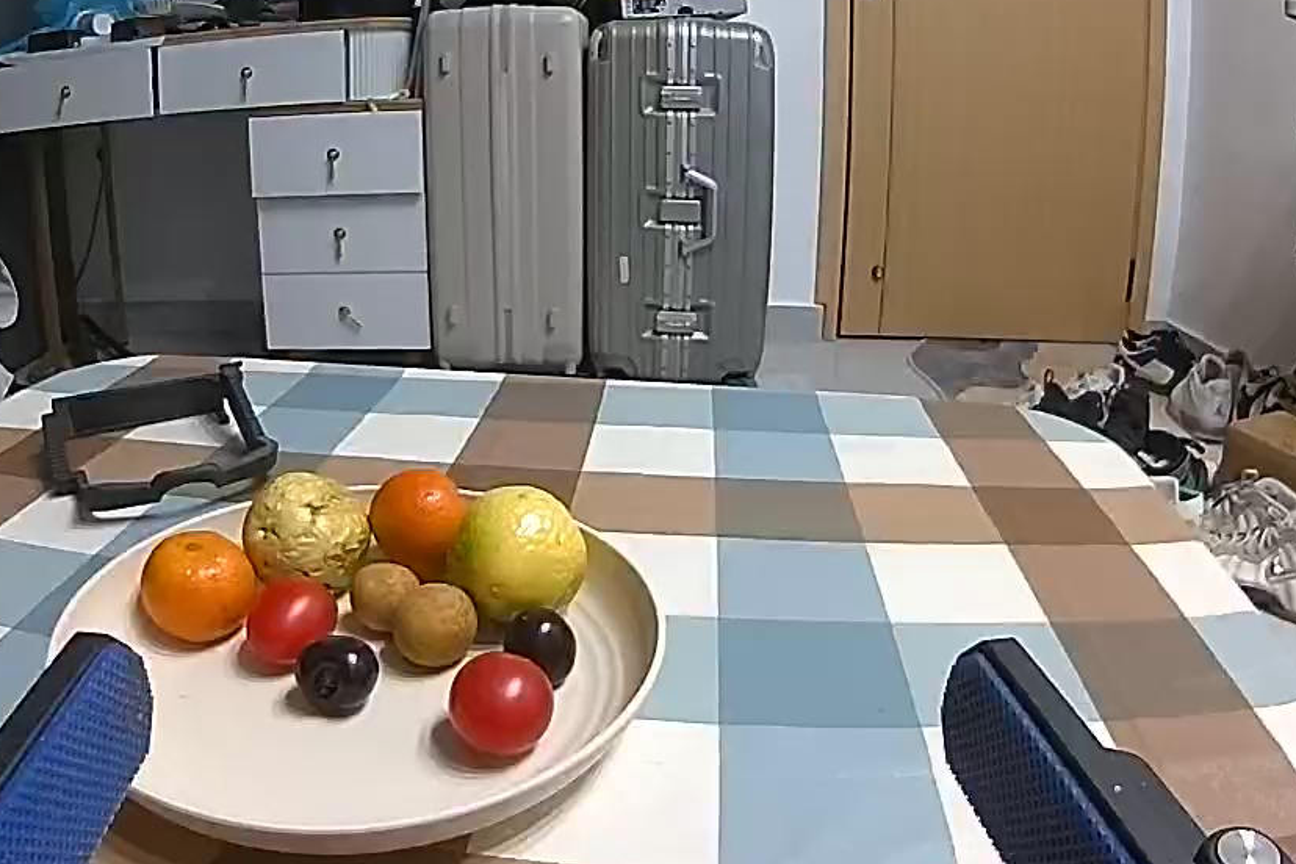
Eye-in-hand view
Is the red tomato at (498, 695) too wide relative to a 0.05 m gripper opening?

no

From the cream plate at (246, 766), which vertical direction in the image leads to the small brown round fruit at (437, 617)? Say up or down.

up

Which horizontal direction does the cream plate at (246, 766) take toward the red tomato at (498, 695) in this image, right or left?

right

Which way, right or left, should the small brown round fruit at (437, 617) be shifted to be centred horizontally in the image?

right

